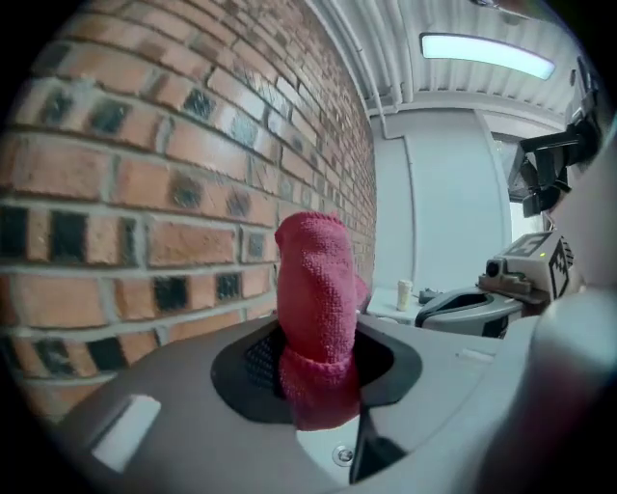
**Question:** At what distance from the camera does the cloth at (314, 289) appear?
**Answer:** 70 millimeters

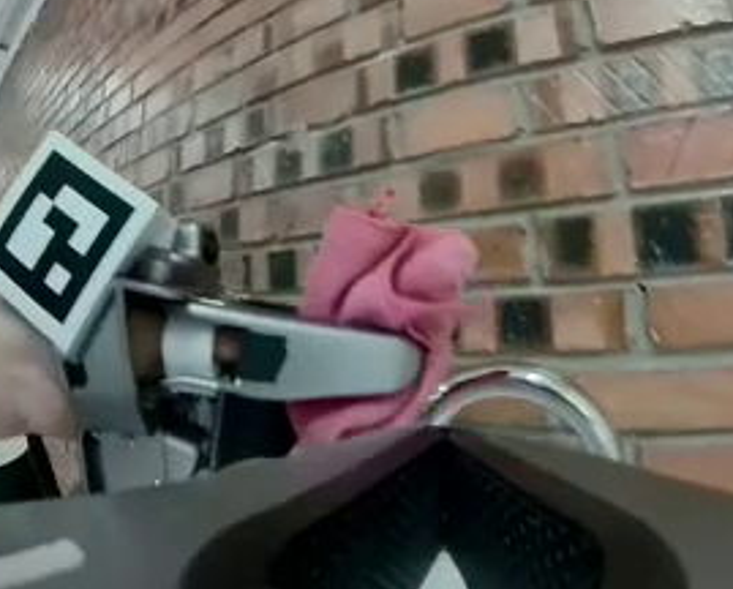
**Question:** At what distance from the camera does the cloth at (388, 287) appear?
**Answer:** 186 millimeters

